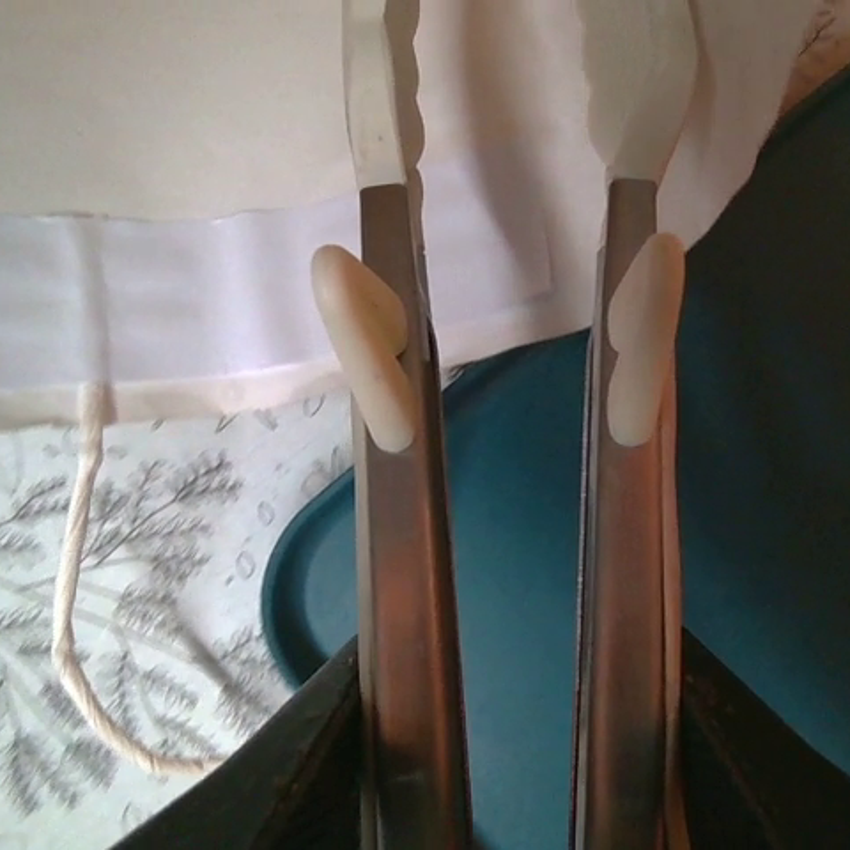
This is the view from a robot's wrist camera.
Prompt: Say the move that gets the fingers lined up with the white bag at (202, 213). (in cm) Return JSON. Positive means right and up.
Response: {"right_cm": -8.4, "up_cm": 4.1}

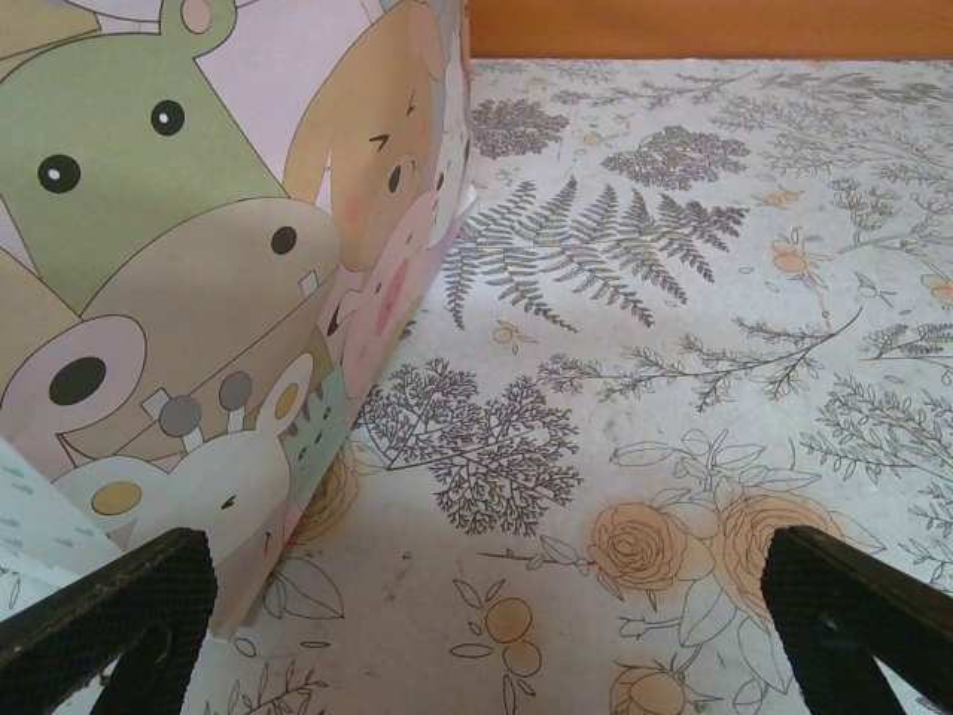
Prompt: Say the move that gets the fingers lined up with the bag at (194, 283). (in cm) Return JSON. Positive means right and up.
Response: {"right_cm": -5.2, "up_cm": 3.8}

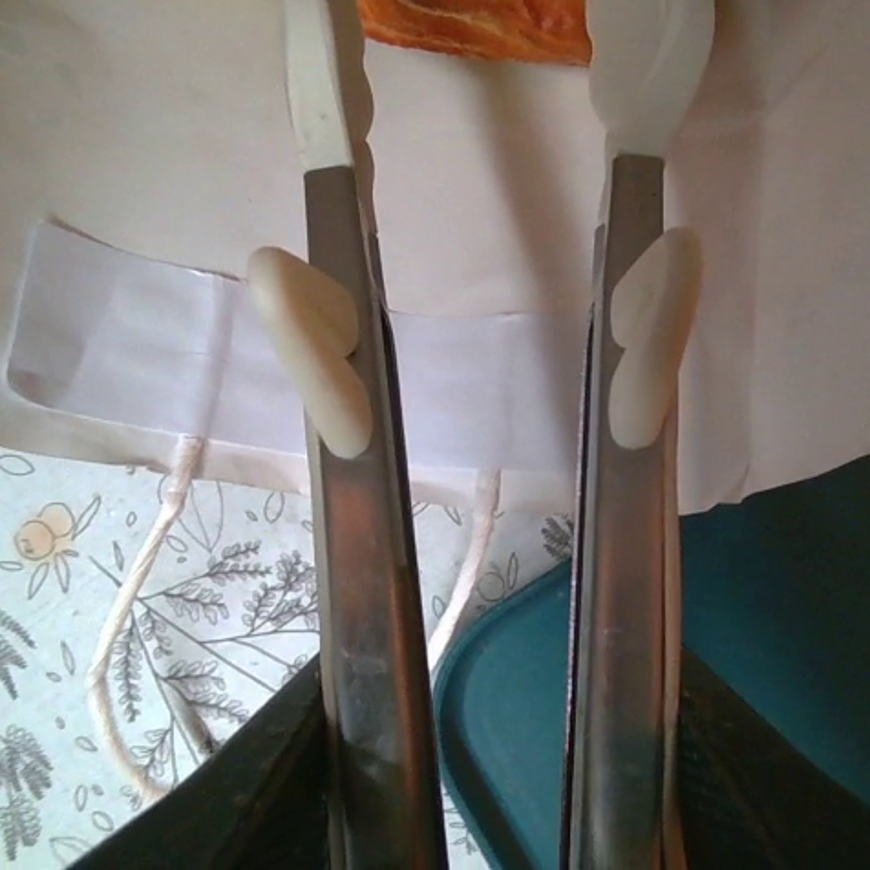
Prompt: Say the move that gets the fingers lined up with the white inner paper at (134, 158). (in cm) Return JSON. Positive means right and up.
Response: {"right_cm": -9.9, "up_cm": 5.3}

